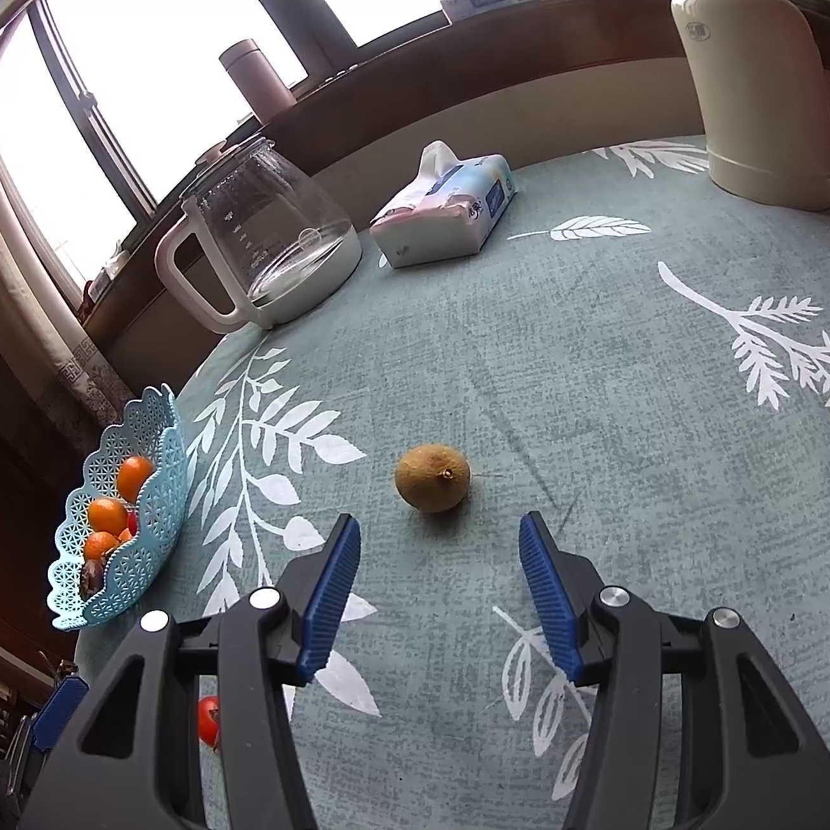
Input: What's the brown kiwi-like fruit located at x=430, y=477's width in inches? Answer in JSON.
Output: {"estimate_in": 1}
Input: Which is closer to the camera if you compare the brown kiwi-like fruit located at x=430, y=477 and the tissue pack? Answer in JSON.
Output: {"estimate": "brown kiwi-like fruit"}
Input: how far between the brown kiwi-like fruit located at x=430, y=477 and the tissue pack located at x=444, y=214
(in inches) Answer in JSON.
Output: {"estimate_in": 9}
